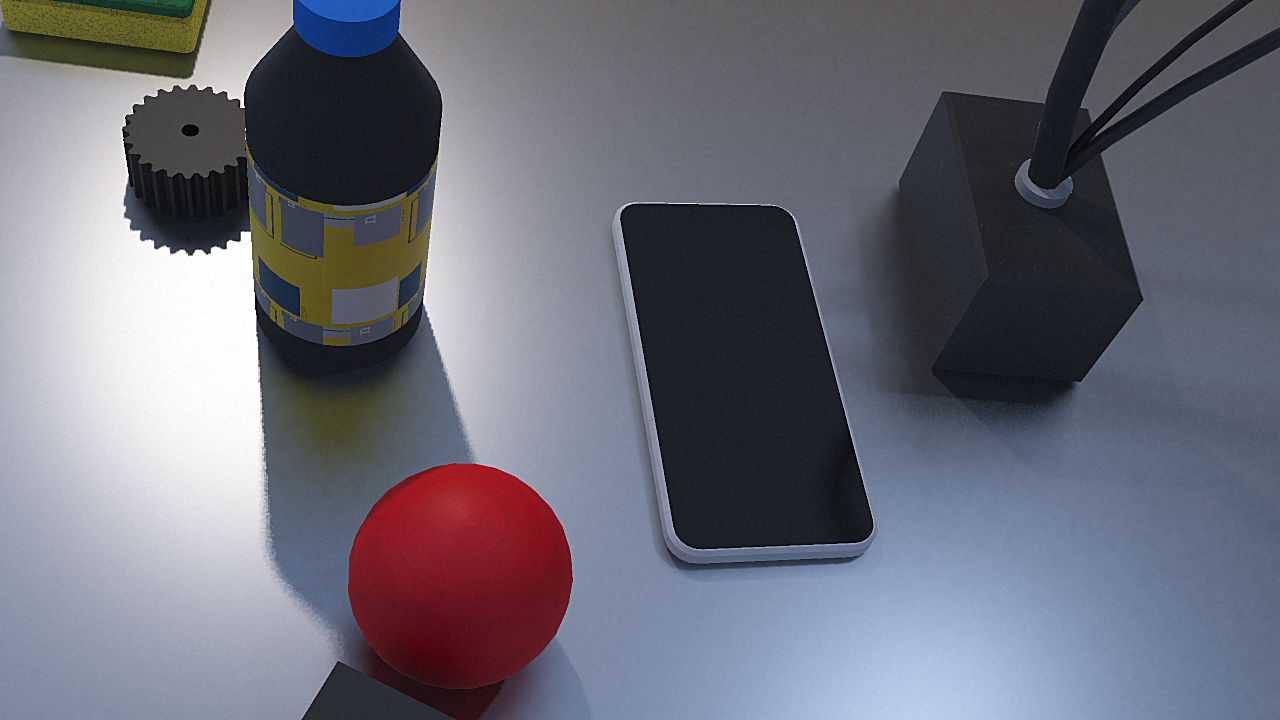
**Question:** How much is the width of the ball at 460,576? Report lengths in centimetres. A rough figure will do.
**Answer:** 6

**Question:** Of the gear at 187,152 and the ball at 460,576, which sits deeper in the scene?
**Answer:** gear

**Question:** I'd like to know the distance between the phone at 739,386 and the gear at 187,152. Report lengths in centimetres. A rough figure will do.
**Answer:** 22

